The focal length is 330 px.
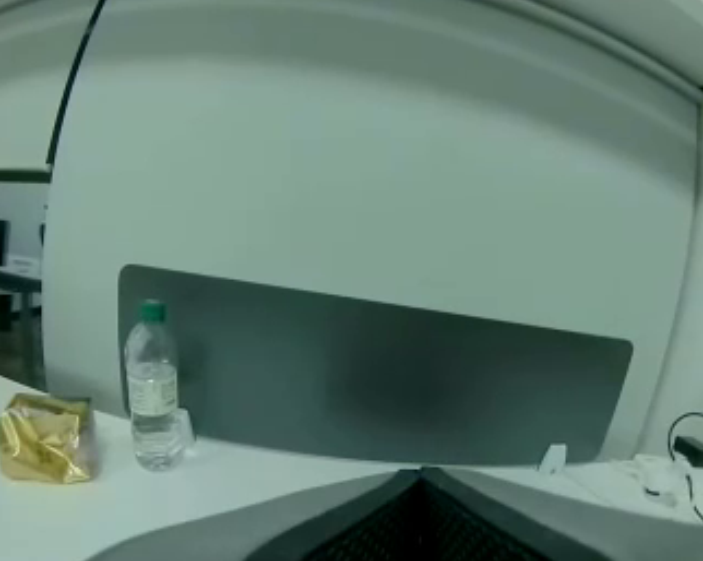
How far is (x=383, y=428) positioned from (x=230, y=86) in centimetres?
77.5

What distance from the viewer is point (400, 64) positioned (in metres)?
0.679

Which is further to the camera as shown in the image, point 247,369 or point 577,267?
point 577,267

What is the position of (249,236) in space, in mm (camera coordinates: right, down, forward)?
(-219, -94, 721)

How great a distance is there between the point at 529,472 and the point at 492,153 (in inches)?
26.05

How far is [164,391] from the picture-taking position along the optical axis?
0.395m

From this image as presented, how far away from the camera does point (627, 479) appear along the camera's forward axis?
1.280ft

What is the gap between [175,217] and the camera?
2.391ft

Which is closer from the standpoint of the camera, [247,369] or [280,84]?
[247,369]

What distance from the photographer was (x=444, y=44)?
2.198ft

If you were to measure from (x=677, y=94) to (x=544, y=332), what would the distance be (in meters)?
0.957

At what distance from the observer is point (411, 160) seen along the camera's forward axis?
0.690 meters

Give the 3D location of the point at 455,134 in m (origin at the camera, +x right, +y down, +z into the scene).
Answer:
(0.219, -0.331, 0.681)

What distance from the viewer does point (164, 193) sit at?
728mm

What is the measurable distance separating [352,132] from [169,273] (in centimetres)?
46.6

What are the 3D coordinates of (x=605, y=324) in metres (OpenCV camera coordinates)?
(0.646, 0.105, 0.679)

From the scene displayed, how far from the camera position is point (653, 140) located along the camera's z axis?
25.21 inches

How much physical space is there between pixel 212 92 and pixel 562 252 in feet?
2.927

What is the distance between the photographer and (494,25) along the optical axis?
65.8 centimetres

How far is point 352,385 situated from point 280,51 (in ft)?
2.403

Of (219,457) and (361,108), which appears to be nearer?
(219,457)
